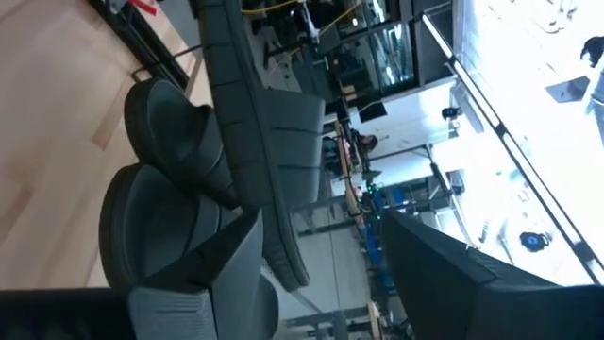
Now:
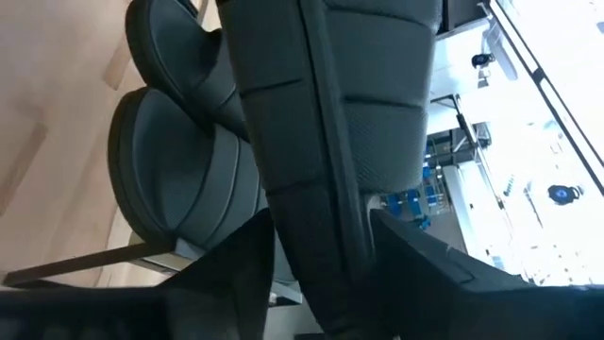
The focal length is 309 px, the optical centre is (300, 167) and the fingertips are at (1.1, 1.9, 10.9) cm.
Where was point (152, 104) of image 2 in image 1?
[144, 178]
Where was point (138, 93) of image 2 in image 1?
[132, 168]
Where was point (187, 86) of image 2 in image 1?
[176, 160]
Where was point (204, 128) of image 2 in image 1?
[188, 197]
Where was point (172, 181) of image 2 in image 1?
[157, 248]
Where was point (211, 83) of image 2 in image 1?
[199, 154]
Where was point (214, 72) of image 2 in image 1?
[202, 144]
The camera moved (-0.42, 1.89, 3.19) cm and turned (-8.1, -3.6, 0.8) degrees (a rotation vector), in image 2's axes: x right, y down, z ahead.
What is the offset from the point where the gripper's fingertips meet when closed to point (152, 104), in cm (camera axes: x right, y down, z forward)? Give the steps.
Same point in image 1: (144, 178)
Lens distortion: small
With the camera's turn undone = (144, 178) rotated by (8.1, 3.6, -0.8) degrees = (167, 136)
Shift in y = 136 - 104 = 32 px
Pixels from centre = 136 - 167 = -31 px
Depth = (focal length * move down - pixels from centre * move ahead) / shift = (309 * 1.89 - (-31) * 3.19) / 32 = (584.01 - (-98.89)) / 32 = 682.9 / 32 = 21.3 cm
Right of the camera = (x - centre x) * depth / focal length = (152 - 300) * 21.3 / 309 = -10.2 cm
Down from the camera = (y - centre y) * depth / focal length = (104 - 167) * 21.3 / 309 = -4.3 cm
Offset = (right, down, depth) - fingertips = (-10.2, -4.3, 21.3) - (1.1, 1.9, 10.9) = (-11.3, -6.2, 10.4) cm
Between the fingers? no
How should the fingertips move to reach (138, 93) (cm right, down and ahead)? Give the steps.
Same point in image 1: (132, 168)
Lens distortion: small
With the camera's turn undone = (132, 168) rotated by (8.1, 3.6, -0.8) degrees = (155, 127)
Shift in y = 127 - 93 = 34 px
Pixels from centre = 127 - 167 = -40 px
Depth = (focal length * move down - pixels from centre * move ahead) / shift = (309 * 1.89 - (-40) * 3.19) / 34 = (584.01 - (-127.6)) / 34 = 711.61 / 34 = 20.9 cm
Right of the camera = (x - centre x) * depth / focal length = (138 - 300) * 20.9 / 309 = -11.0 cm
Down from the camera = (y - centre y) * depth / focal length = (93 - 167) * 20.9 / 309 = -5.0 cm
Offset = (right, down, depth) - fingertips = (-11.0, -5.0, 20.9) - (1.1, 1.9, 10.9) = (-12.1, -6.9, 10.0) cm
Between the fingers? no
